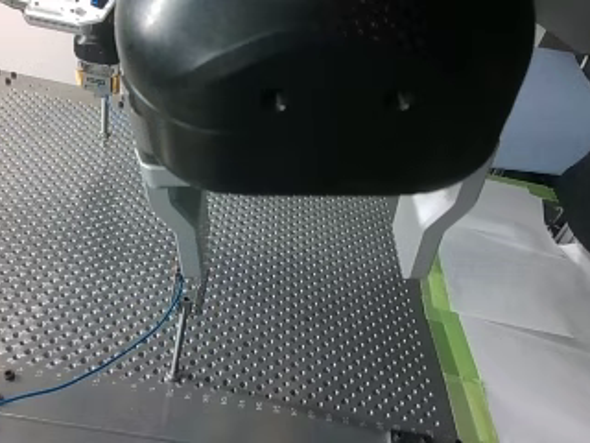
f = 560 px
Depth reading at point (x=47, y=139)? A rough figure will do. Don't use digits. nine hundred twenty-two millimetres
Calculate the distance from point (x=542, y=246) to point (x=45, y=237). A rough figure will do. Don't use digits. eight hundred twenty-eight millimetres
Is it more than 2000 millimetres from the camera to point (x=45, y=237)? Return a boolean. false
At what distance from the camera does point (x=542, y=246) appear? A rough figure will do. Don't use digits. one thousand twenty-five millimetres
the depth at point (x=257, y=263)? A rough figure will do. Don't use digits. eight hundred four millimetres
what is distance of point (x=334, y=399) to the camera
A rough figure will do. Don't use digits. six hundred forty-nine millimetres
